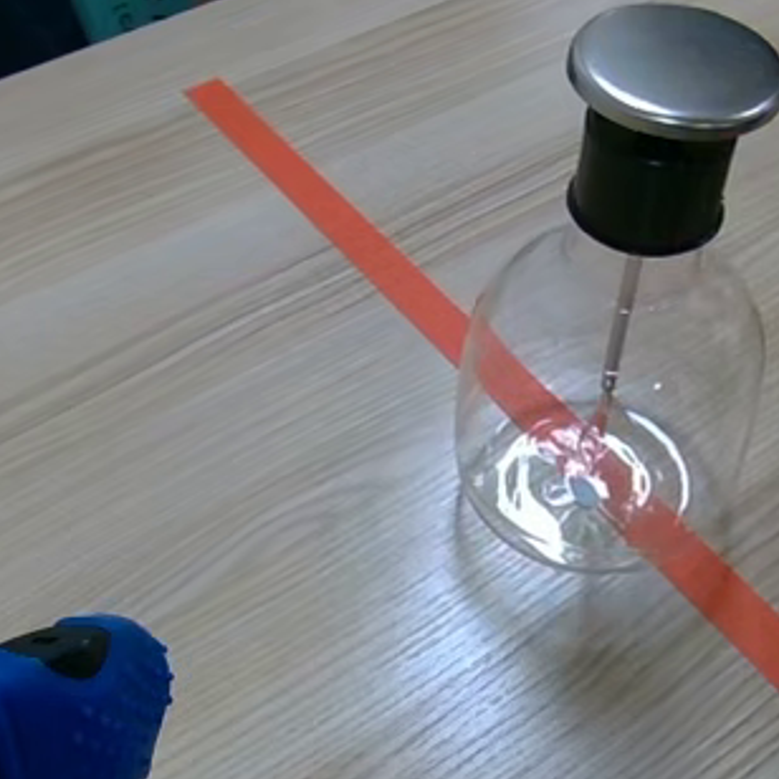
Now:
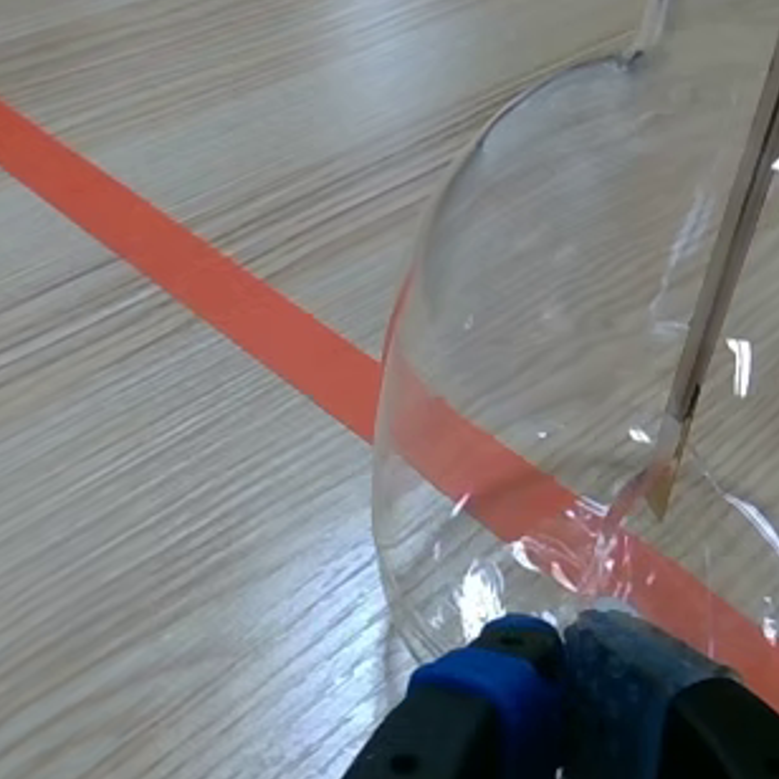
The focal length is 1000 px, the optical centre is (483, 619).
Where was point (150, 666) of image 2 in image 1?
[339, 489]
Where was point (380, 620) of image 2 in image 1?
[457, 479]
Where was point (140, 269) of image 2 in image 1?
[345, 255]
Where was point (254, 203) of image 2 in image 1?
[418, 210]
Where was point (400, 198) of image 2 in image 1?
[511, 211]
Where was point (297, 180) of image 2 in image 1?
[447, 194]
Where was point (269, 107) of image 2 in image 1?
[435, 134]
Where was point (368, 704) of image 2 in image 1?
[445, 520]
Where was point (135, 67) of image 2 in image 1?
[350, 95]
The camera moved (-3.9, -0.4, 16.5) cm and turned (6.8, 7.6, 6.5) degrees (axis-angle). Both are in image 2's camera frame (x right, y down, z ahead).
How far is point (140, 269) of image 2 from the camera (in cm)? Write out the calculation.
Same point in image 1: (345, 255)
Lens distortion: small
Corrected for the turn = (345, 255) rotated by (-6.8, -7.6, -6.5) degrees = (180, 401)
Parallax in y = 401 - 269 = 132 px
Pixels from centre = 401 - 619 = -218 px
Depth = (focal length * move down - pixels from centre * move ahead) / parallax = (1000 * (-0.4) - (-218) * 16.5) / 132 = (-400 - (-3597)) / 132 = 3197 / 132 = 24.2 cm
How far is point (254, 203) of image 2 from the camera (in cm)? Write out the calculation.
Same point in image 1: (418, 210)
Lens distortion: small
Corrected for the turn = (418, 210) rotated by (-6.8, -7.6, -6.5) degrees = (250, 353)
Parallax in y = 353 - 203 = 150 px
Pixels from centre = 353 - 619 = -266 px
Depth = (focal length * move down - pixels from centre * move ahead) / parallax = (1000 * (-0.4) - (-266) * 16.5) / 150 = (-400 - (-4389)) / 150 = 3989 / 150 = 26.6 cm
